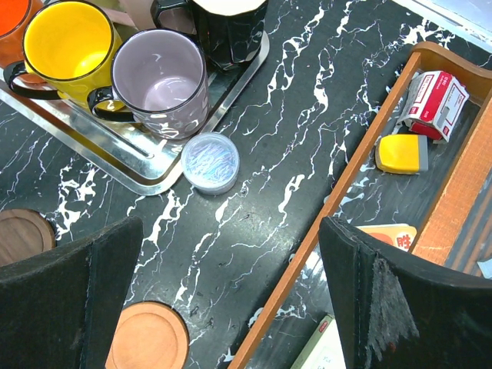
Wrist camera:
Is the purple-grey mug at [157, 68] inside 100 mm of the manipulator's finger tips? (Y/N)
N

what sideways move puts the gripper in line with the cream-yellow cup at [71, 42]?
Approximately 183 mm to the left.

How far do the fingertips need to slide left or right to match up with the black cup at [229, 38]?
Approximately 5 mm to the left.

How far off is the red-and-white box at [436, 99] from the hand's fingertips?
Around 314 mm to the red-and-white box at [436, 99].

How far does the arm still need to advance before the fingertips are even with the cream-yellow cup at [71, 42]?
258 mm forward.

